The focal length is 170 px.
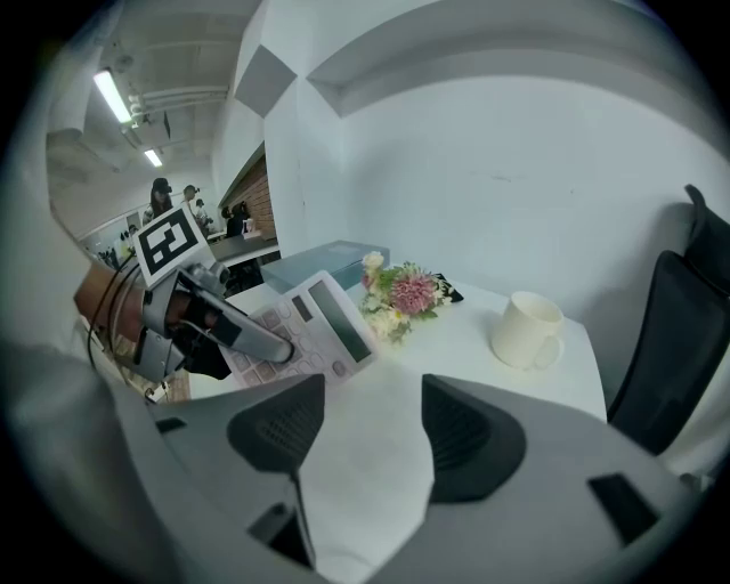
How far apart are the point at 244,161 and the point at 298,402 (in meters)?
1.894

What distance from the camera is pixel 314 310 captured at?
0.520 feet

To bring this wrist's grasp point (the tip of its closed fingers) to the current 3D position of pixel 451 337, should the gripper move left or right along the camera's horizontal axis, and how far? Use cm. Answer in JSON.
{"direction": "right", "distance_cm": 14.2}

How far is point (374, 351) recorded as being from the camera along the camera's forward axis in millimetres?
164

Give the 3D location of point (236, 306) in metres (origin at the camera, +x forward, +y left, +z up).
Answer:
(0.372, 0.352, -0.047)

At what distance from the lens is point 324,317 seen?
15.9 cm

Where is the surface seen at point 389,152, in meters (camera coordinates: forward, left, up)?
(0.476, -0.053, 0.448)

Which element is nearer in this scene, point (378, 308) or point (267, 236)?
point (378, 308)

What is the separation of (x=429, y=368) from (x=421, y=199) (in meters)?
0.468

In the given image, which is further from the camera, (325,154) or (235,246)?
(235,246)

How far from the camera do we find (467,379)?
0.203 meters

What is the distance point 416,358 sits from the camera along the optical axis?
0.242 meters

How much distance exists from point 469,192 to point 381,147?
33.4cm

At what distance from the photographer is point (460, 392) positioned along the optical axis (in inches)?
2.44

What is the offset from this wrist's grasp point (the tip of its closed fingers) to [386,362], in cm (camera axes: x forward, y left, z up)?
(13.4, -2.6, -5.7)

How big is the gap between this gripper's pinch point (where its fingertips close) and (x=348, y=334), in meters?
0.057

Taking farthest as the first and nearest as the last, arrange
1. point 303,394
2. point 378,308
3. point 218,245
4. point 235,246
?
point 218,245 → point 235,246 → point 378,308 → point 303,394

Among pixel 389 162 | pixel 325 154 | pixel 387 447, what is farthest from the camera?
pixel 325 154

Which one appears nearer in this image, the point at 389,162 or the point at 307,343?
the point at 307,343

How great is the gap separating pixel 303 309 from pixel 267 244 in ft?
4.122

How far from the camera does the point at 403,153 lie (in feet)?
1.482

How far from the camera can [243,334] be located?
0.381 ft

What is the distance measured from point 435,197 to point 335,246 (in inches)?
14.13

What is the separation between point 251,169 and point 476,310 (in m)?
2.135

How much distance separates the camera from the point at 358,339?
162 millimetres

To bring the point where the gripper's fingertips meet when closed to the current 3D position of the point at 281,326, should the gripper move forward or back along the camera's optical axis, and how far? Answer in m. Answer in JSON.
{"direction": "forward", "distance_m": 0.040}

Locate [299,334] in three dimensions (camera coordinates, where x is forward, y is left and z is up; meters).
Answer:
(0.149, 0.069, -0.044)
